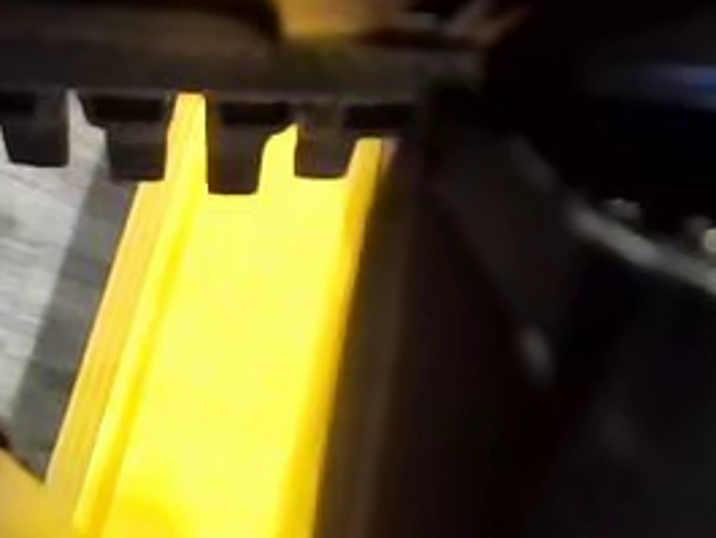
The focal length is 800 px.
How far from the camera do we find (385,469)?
6.2 centimetres

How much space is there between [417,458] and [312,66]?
3.2cm

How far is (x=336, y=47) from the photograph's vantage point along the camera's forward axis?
6.3cm

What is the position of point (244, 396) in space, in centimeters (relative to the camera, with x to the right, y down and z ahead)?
(-7.1, 7.9, 49.9)

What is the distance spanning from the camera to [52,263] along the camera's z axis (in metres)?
0.62

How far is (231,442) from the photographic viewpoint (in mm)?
494

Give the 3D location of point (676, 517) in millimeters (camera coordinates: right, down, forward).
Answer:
(17, 14, 49)

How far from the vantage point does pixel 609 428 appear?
1.93 inches

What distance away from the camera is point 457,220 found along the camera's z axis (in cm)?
5.7

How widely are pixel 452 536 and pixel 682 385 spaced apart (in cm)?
1.8

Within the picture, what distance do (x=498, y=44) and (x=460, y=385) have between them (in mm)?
25

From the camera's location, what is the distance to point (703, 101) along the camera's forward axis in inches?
2.32

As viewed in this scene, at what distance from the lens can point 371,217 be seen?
71 mm

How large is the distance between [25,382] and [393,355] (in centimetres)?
61.7

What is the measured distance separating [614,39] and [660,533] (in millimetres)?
32

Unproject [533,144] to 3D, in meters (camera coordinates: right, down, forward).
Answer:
(0.012, -0.008, 0.058)

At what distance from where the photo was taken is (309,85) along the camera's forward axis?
69 mm
